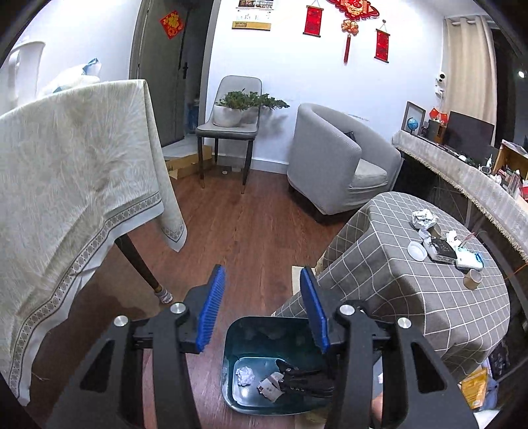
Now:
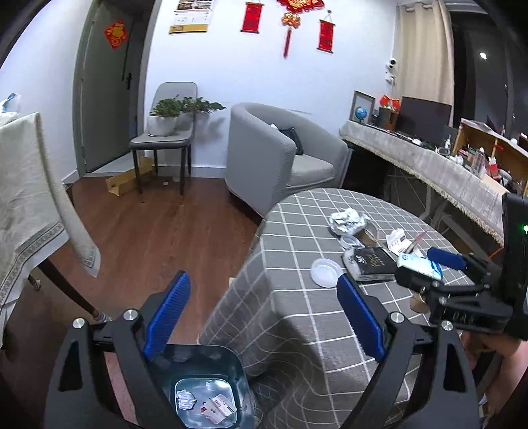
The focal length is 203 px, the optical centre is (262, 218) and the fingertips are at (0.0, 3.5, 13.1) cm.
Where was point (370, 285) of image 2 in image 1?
[440, 264]
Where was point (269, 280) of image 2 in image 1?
[386, 251]
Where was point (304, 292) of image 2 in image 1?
[407, 262]
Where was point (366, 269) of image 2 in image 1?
[440, 252]
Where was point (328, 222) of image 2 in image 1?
[408, 218]
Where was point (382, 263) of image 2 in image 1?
[448, 250]
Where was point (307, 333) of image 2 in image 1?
[415, 286]
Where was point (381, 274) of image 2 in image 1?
[448, 257]
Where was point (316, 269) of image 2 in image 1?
[411, 248]
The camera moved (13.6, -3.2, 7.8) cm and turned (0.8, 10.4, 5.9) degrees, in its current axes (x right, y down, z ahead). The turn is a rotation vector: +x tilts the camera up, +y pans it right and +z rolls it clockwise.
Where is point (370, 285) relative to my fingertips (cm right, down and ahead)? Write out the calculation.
Match in image 1: (440, 264)
Lens distortion: significant, but it mostly cancels in the depth
Without the rotation = (440, 264) rotated by (-0.8, -10.4, -5.9) degrees = (387, 246)
Shift in y = 246 − 285 = -39 px
Pixels from centre = 246 − 218 = 28 px
Depth = (focal length × move down − pixels from centre × move ahead) / shift = (203 × (-3.2) − 28 × 7.8) / (-39) = (-649.6 − 218.4) / (-39) = -868 / (-39) = 22.3 cm
Right of the camera ≈ 13.7 cm
Down from the camera ≈ 8.5 cm
Offset = (right, down, depth) − fingertips = (13.7, 8.5, 22.3) − (0.0, 3.5, 13.1) = (13.7, 5.0, 9.2) cm
Between the fingers? no
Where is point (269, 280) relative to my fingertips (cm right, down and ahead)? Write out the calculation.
Match in image 1: (386, 251)
Lens distortion: too large to triangulate
Estimated depth ≈ 22.2 cm
Right of the camera ≈ 0.8 cm
Down from the camera ≈ 7.0 cm
Offset = (right, down, depth) − fingertips = (0.8, 7.0, 22.2) − (0.0, 3.5, 13.1) = (0.8, 3.5, 9.1) cm
Between the fingers? no
